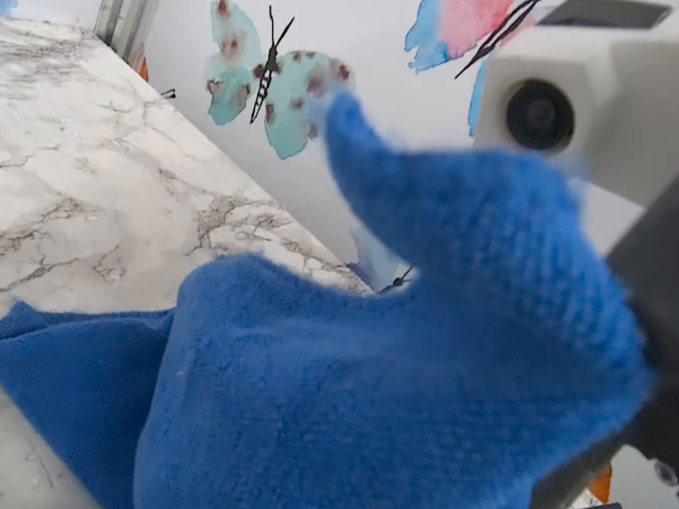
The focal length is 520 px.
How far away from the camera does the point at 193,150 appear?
0.388m

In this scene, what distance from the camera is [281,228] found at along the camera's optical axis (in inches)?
15.11

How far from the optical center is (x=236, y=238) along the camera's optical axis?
1.107 ft

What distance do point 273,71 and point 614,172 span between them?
370 millimetres

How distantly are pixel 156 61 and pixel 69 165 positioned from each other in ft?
0.862

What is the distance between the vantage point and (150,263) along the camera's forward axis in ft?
0.879

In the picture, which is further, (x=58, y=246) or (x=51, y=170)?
(x=51, y=170)

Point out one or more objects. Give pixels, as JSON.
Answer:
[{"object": "blue cloth", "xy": [350, 416]}]

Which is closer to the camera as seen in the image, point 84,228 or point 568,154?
point 568,154

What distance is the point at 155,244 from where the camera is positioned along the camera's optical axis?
28.1 cm

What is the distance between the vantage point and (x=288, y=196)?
0.482 m

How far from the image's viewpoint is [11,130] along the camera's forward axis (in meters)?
0.275

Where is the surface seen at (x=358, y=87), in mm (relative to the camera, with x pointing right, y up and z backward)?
(10, 122, -447)

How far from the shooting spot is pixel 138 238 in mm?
276

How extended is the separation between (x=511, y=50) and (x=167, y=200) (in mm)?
231

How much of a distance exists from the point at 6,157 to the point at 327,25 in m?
0.277

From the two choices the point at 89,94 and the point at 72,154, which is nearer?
the point at 72,154

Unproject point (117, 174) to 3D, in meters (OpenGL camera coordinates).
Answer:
(-0.135, 0.045, -0.309)
